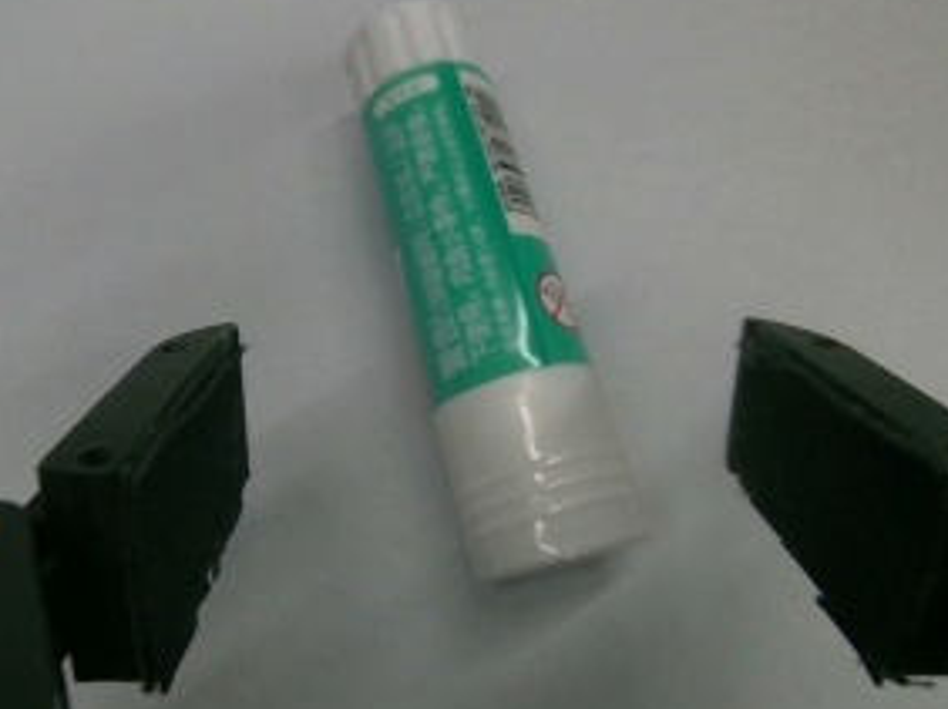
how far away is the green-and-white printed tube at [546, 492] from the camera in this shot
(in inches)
That's 3.8 in.

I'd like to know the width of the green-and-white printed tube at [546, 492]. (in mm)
Somewhere near 22 mm.

